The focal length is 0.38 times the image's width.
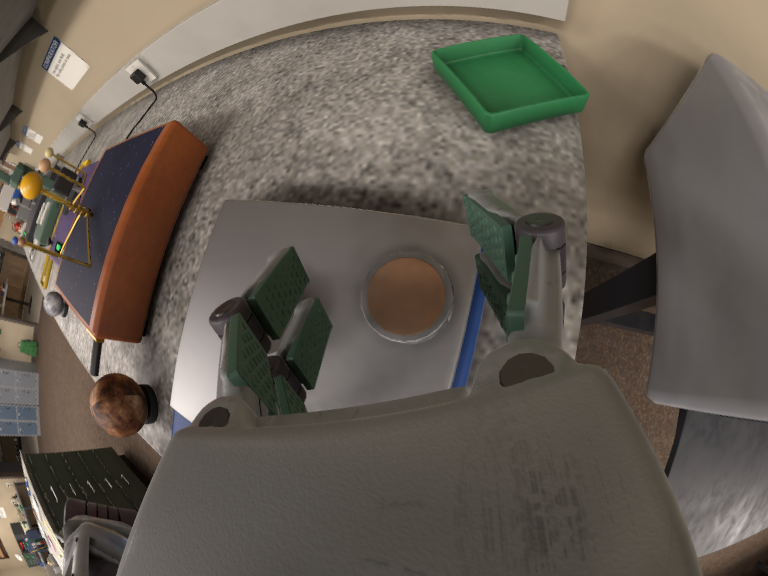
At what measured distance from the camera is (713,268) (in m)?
0.180

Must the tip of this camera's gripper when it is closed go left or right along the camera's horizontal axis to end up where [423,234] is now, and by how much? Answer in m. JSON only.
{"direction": "right", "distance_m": 0.024}

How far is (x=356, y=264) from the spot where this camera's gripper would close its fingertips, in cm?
7.6

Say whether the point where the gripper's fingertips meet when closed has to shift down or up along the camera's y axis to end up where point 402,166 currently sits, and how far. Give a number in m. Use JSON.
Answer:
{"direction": "up", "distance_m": 0.116}

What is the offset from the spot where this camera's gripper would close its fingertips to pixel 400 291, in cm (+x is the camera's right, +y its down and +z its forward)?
(0.6, 0.6, 3.7)

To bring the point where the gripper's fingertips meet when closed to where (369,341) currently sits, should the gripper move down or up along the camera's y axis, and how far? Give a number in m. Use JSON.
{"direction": "down", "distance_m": 0.039}

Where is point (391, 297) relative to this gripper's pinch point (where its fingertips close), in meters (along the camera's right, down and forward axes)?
(0.001, 0.009, 0.038)

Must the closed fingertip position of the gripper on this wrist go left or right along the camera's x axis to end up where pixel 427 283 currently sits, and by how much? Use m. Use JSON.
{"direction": "right", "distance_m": 0.022}

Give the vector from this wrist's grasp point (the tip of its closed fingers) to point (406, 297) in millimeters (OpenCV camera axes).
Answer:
(10, 9, 36)

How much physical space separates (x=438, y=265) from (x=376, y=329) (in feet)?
0.167

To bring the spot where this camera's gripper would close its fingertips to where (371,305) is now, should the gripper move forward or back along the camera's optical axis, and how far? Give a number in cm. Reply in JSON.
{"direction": "forward", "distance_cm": 3.9}

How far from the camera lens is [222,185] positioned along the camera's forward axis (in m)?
0.329

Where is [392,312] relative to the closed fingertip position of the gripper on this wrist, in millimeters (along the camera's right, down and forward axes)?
(2, 18, 36)

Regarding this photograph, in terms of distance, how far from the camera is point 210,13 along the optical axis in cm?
30.3

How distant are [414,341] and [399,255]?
5.1 cm

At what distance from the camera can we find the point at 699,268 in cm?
20.8

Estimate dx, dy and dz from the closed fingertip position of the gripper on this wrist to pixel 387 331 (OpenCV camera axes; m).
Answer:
(-0.001, 0.029, 0.034)

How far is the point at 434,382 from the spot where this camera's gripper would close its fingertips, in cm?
8.1

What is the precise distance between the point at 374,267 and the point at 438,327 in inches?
2.04

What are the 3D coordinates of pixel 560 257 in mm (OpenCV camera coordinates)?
(50, -9, 73)
